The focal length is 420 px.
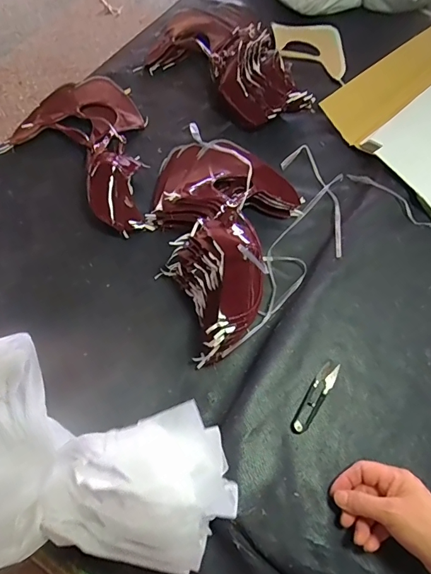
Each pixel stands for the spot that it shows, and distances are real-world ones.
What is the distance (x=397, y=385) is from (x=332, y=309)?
0.407ft

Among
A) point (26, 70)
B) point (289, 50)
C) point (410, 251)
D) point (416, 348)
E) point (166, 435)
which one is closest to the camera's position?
point (166, 435)

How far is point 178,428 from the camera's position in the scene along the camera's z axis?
1.303 ft

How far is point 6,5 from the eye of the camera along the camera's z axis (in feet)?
6.36

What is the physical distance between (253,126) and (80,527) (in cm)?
63.3

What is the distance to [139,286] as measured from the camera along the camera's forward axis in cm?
60.7

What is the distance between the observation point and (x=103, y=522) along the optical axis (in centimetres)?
38.9

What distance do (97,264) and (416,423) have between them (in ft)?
1.55

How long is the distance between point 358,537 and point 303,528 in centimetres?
5.6

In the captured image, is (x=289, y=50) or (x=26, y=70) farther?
(x=26, y=70)

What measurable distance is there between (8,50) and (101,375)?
185.3cm

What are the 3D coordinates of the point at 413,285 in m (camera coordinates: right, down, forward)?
(0.277, -0.002, 0.593)

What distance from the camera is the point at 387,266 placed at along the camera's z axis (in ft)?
1.96

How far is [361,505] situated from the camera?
0.43m

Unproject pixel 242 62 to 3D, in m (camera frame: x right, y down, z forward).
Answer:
(0.047, -0.387, 0.725)

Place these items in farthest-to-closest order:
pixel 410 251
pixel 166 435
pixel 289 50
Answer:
pixel 289 50 > pixel 410 251 > pixel 166 435

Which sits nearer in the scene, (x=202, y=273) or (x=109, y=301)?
(x=202, y=273)

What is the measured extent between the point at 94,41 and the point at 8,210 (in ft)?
5.09

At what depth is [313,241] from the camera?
25.14 inches

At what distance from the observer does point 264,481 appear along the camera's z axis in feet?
1.55

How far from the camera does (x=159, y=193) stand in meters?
0.64

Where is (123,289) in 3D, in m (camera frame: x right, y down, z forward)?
(-0.132, 0.004, 0.606)

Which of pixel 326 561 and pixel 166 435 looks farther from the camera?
pixel 326 561
